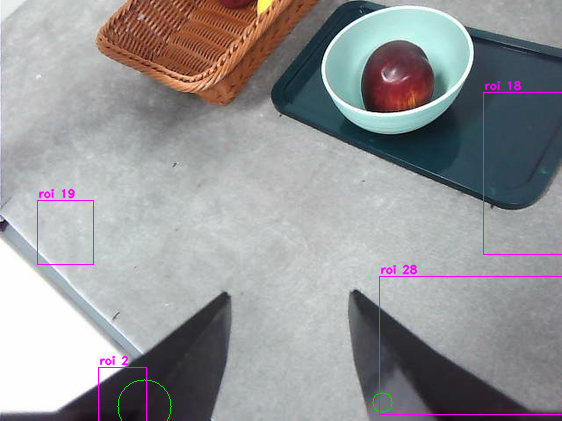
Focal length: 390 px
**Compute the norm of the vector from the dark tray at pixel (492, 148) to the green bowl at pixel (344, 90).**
approximately 5.3 in

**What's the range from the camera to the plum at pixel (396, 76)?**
approximately 12.5 in

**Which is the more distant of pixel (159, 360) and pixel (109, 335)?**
pixel (109, 335)

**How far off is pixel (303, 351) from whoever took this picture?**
approximately 11.7 in

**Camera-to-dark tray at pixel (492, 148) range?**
approximately 12.9 in

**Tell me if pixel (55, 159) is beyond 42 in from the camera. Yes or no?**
no

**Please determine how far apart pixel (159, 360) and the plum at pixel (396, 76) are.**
approximately 11.6 in

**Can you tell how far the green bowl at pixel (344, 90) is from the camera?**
approximately 14.3 in

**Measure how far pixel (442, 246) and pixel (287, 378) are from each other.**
approximately 6.1 in

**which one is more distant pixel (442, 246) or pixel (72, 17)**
pixel (72, 17)

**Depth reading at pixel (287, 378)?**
approximately 11.5 in

